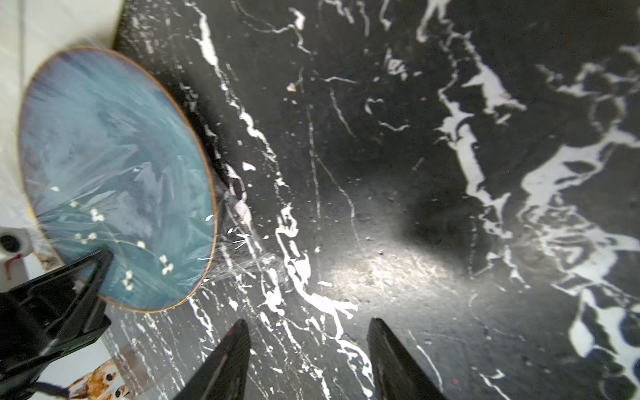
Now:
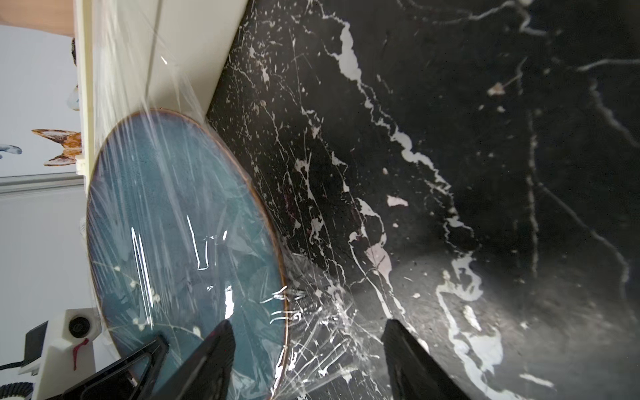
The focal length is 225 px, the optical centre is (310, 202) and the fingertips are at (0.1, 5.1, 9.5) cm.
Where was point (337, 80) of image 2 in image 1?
[202, 63]
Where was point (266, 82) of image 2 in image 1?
[151, 55]
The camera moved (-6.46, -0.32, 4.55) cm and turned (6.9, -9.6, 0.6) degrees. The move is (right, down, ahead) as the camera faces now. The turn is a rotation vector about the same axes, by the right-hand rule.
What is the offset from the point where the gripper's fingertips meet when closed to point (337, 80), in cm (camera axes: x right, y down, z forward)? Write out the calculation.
Match in image 1: (202, 63)
Lens distortion: small
Corrected for the turn = (202, 63) rotated by (-6.9, 9.6, -0.6) degrees = (249, 106)
Parallax in x = 249 - 337 = -88 px
Pixels from centre = 249 - 310 = -61 px
Depth = (focal length * move right - pixels from centre * move ahead) / parallax = (225 * (-6.46) - (-61) * 4.55) / (-88) = (-1453.5 - (-277.55)) / (-88) = -1175.95 / (-88) = 13.4 cm
Right of the camera ~ 1.6 cm
Down from the camera ~ -6.9 cm
Offset = (right, down, depth) - fingertips = (1.6, -6.9, 13.4) - (0.1, 5.1, 9.5) = (1.5, -12.0, 3.9) cm
Between the fingers? no
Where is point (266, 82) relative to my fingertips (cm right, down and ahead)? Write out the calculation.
Match in image 1: (151, 55)
Lens distortion: small
Corrected for the turn = (151, 55) rotated by (-6.9, 9.6, -0.6) degrees = (208, 103)
Parallax in x = 208 - 266 = -58 px
Pixels from centre = 208 - 310 = -102 px
Depth = (focal length * move right - pixels from centre * move ahead) / parallax = (225 * (-6.46) - (-102) * 4.55) / (-58) = (-1453.5 - (-464.1)) / (-58) = -989.4 / (-58) = 17.1 cm
Right of the camera ~ -3.3 cm
Down from the camera ~ -8.6 cm
Offset = (right, down, depth) - fingertips = (-3.3, -8.6, 17.1) - (0.1, 5.1, 9.5) = (-3.4, -13.7, 7.6) cm
Between the fingers? no
